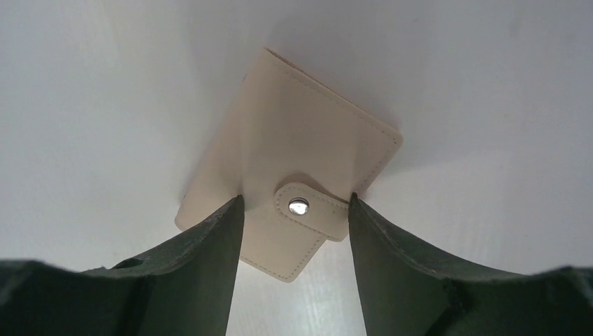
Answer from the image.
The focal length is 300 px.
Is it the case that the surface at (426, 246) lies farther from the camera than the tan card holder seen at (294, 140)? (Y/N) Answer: N
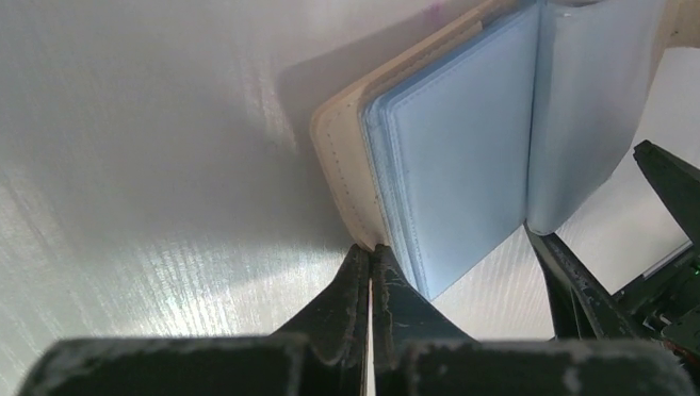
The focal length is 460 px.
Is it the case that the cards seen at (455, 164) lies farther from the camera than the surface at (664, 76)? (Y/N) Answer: N
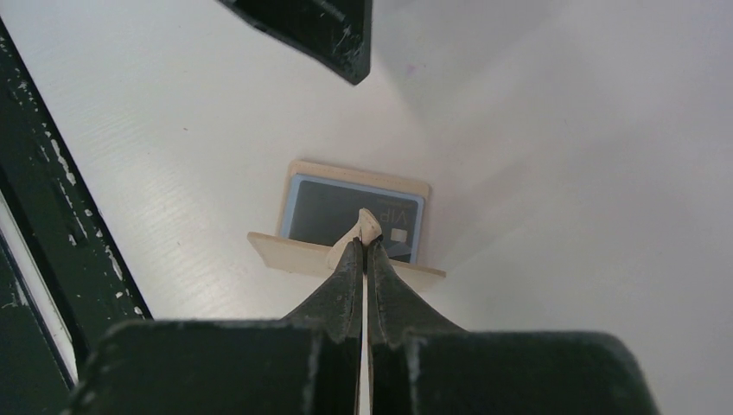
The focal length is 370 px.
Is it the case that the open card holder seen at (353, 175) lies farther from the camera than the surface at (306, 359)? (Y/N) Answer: Y
